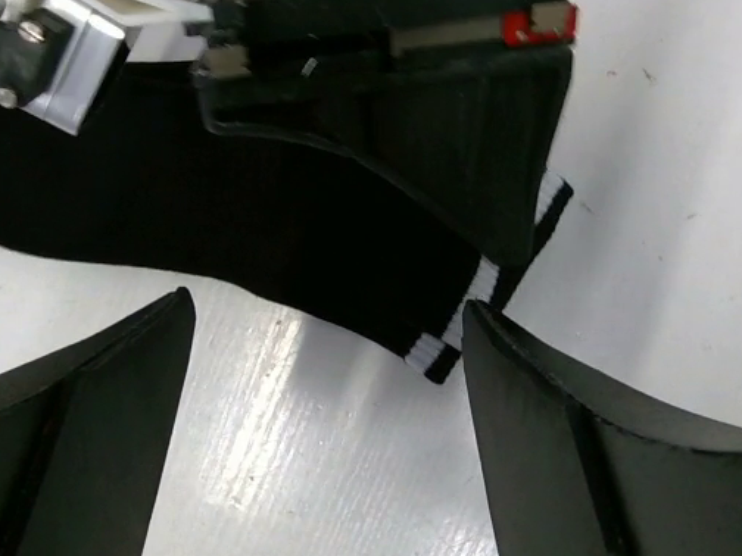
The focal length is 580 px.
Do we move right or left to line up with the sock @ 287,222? left
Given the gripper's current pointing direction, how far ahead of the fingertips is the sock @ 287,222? Around 8 cm forward.
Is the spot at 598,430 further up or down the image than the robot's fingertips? In the image, the spot at 598,430 appears further down.
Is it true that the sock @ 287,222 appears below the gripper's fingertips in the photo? No.
